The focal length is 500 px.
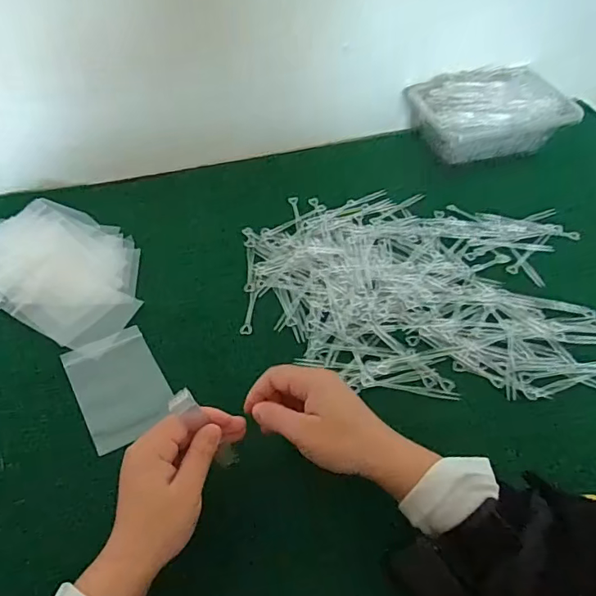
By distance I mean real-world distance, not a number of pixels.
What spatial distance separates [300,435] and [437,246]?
31.6 cm

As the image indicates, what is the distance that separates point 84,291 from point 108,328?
0.190 feet

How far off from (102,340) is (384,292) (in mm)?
289

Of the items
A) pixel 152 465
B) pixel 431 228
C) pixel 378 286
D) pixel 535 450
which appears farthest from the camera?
pixel 431 228

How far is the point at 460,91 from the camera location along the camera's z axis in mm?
675

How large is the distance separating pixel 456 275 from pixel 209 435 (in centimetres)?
33.2

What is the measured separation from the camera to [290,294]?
1.743ft

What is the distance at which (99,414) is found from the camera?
1.391ft

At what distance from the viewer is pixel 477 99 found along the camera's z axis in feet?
2.183

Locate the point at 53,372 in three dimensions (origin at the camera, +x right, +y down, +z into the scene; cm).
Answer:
(-23.2, 7.0, 44.7)

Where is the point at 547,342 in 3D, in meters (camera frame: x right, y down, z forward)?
(0.233, 0.045, 0.498)

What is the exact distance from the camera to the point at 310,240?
577 mm

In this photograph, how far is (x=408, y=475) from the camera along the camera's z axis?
330 mm

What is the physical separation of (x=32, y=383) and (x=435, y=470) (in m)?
0.358

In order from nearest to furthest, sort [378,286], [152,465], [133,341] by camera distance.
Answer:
[152,465] → [133,341] → [378,286]

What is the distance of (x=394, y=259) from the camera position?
56.6 centimetres

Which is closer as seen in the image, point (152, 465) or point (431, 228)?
point (152, 465)

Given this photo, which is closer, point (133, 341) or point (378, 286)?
point (133, 341)

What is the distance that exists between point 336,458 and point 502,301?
276 millimetres

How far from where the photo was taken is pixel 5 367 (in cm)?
44.5

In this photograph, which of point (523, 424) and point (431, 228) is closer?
point (523, 424)

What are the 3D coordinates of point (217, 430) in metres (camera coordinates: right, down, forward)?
(-0.059, 0.097, 0.349)

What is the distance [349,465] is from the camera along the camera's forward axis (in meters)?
0.338
